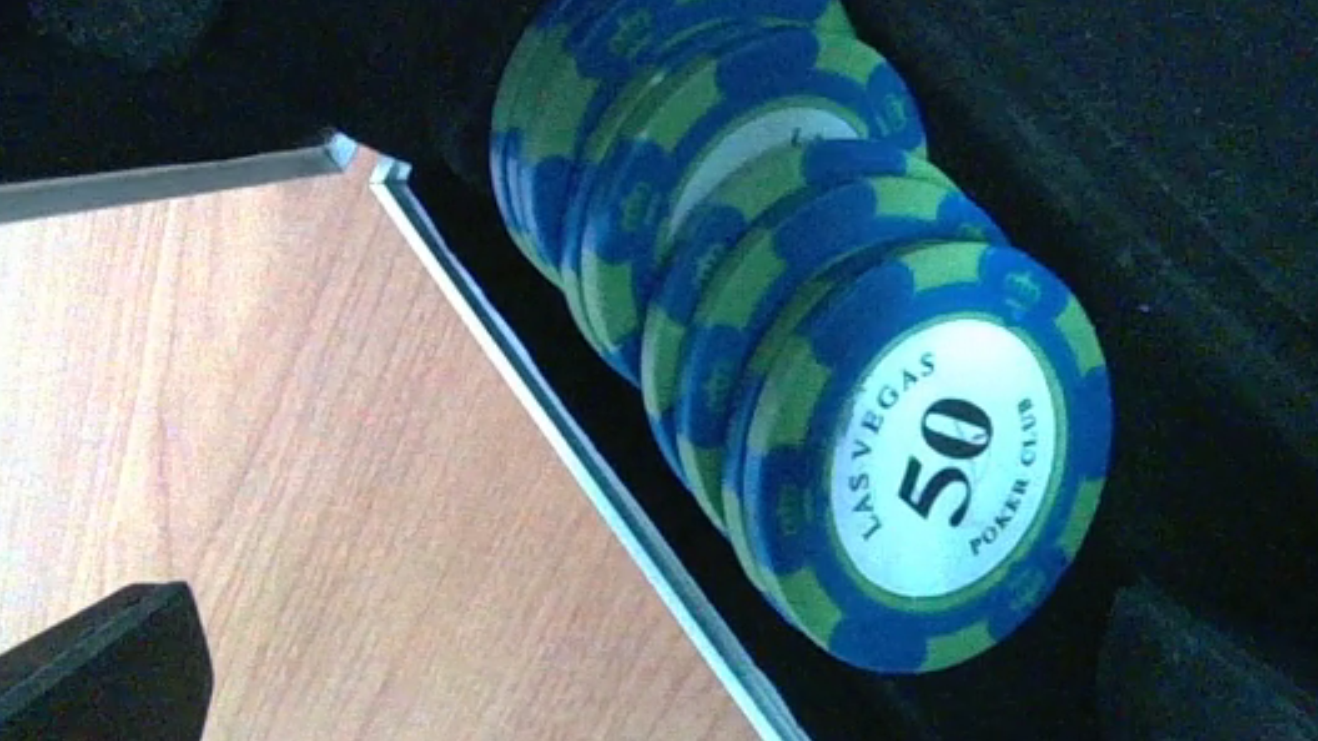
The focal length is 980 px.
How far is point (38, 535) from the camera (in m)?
0.264
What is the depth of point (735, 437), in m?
0.081
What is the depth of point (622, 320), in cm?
9.2
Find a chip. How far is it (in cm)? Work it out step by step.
Pixel: (932, 417)
Opposite edges: (792, 620), (1060, 285)
Span in pixels = √((1060 - 792)² + (620 - 285)²) = 429 px
Physical span ≈ 3.7 cm
Depth = focal length · physical span / span in pixels = 980 · 3.7 / 429 = 8.5 cm
